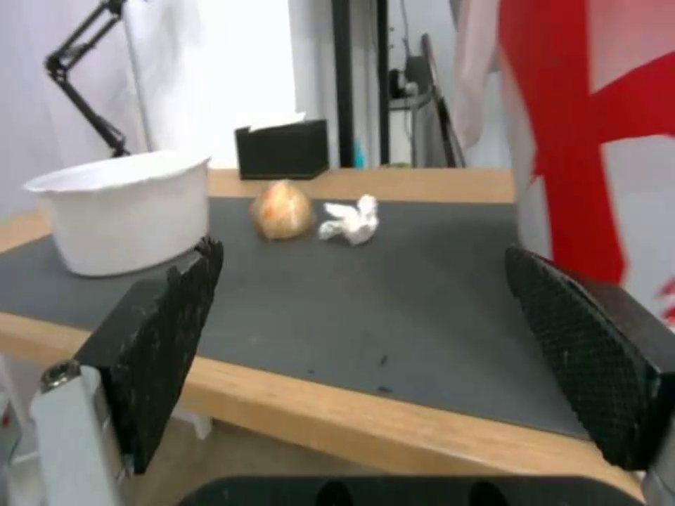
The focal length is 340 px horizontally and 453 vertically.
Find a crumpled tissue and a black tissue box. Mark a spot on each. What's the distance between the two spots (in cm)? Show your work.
Crumpled tissue: at (349, 221), depth ≈ 45.0 cm
Black tissue box: at (281, 148), depth ≈ 86.0 cm
Gap in the image plane ≈ 22.7 cm
Depth gap = 86.0 - 45.0 = 41.0 cm
Total distance = √(gap in the image plane² + depth gap²) = √(22.7² + 41.0²) = 46.9 cm
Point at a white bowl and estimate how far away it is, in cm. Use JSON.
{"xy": [120, 211], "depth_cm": 40.8}
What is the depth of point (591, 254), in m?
0.196
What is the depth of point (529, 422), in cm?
22.1
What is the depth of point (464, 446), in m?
0.214
